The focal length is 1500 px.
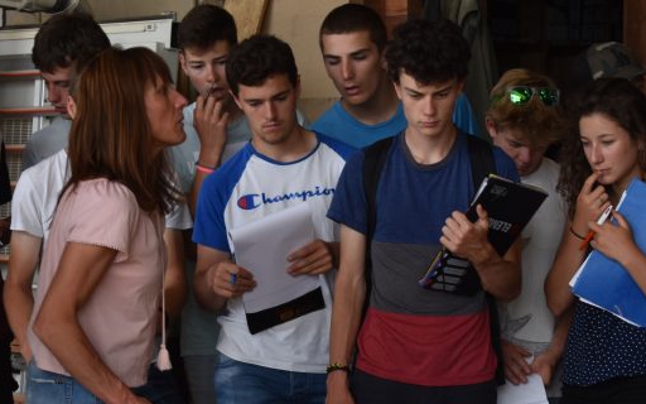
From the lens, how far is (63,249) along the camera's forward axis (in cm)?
330

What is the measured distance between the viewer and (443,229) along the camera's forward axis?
3.65 m

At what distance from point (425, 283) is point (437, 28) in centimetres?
62

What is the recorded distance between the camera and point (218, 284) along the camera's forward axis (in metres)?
3.89

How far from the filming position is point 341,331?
3.80 meters

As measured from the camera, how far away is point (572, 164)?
3927 mm

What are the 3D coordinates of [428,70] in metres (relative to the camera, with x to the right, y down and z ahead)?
(0.25, -0.32, 3.64)

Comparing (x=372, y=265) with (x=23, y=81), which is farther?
(x=23, y=81)

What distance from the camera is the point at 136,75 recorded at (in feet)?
11.1

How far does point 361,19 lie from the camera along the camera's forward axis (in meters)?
4.37

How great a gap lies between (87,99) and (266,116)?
2.29 feet

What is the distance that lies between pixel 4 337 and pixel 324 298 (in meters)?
1.30

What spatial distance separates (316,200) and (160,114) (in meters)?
0.72

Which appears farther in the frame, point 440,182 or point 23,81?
point 23,81

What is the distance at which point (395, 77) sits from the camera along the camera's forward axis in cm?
373

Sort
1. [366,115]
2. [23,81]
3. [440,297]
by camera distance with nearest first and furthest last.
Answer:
[440,297]
[366,115]
[23,81]

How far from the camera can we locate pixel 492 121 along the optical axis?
423 cm

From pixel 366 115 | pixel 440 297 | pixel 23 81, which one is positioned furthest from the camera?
pixel 23 81

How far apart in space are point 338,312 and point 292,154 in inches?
19.2

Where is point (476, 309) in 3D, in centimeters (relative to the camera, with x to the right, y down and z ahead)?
(38, 27, 369)

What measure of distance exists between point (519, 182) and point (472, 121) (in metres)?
0.95

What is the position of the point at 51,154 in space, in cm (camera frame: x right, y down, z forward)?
(-82, -14, 462)

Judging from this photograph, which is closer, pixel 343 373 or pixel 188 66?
pixel 343 373
